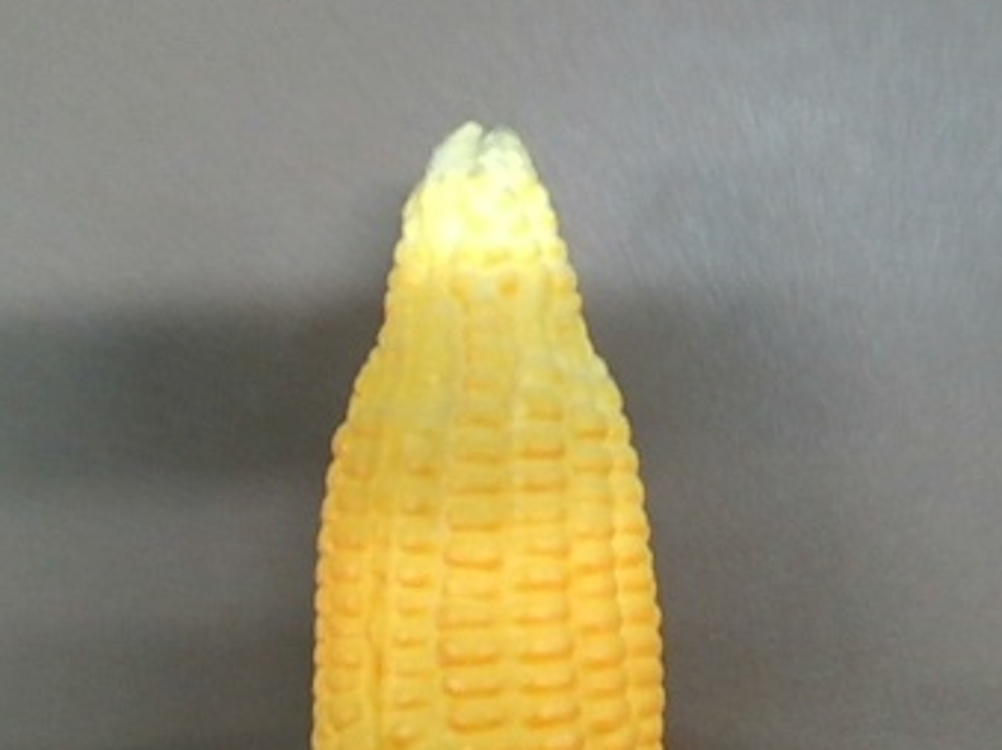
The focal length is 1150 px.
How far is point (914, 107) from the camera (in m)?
0.169
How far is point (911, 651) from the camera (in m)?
0.181
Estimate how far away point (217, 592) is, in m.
0.178
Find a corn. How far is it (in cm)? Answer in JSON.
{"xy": [486, 680], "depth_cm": 13.0}
